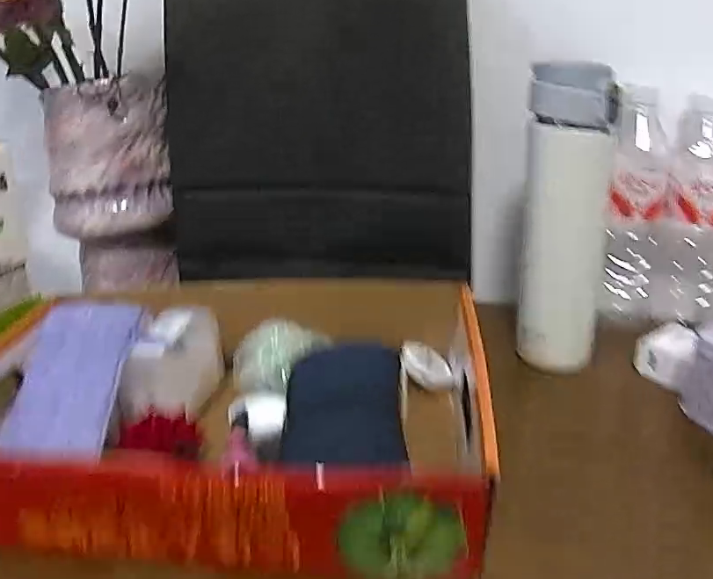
Depth reading at the point at column 370, row 517?
Options: 10.3 inches | 7.3 inches
10.3 inches
Find the distance between the point at column 461, row 391 and the camera.
Options: 15.5 inches | 7.3 inches
15.5 inches
Find the depth of the point at column 532, row 322.
Options: 10.1 inches | 2.9 inches | 5.4 inches | 19.1 inches
19.1 inches
The point at column 71, row 247 is how far from the camera?
Options: 39.4 inches | 27.6 inches | 56.3 inches | 19.4 inches
27.6 inches
Can you tell how far the point at column 318, row 401 is from the camera?
Options: 13.7 inches | 25.4 inches
13.7 inches
How much farther away does the point at column 123, row 236 sit than the point at column 463, row 218?
Options: 3.0 inches | 4.4 inches
3.0 inches
How far is it from the point at column 463, row 218 over to the point at column 532, row 322?
Options: 5.9 inches | 9.4 inches | 3.7 inches | 15.1 inches
3.7 inches
